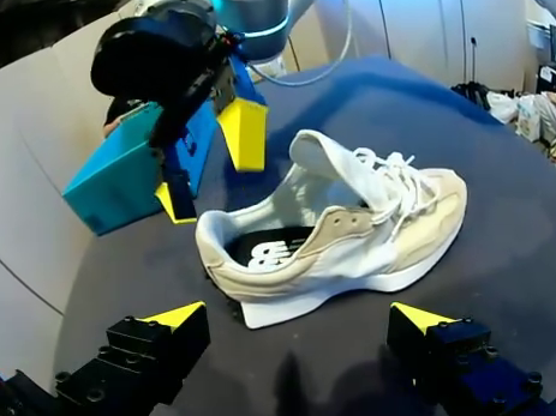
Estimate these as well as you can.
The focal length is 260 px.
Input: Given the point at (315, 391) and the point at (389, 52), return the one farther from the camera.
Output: The point at (389, 52)
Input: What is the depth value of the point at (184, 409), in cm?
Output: About 19.3 cm
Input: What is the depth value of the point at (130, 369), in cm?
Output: About 5.0 cm
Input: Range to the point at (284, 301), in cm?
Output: About 22.7 cm
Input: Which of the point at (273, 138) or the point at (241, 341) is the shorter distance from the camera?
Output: The point at (241, 341)
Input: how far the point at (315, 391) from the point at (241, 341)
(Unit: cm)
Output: About 9.4 cm
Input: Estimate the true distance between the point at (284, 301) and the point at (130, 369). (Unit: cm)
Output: About 18.9 cm
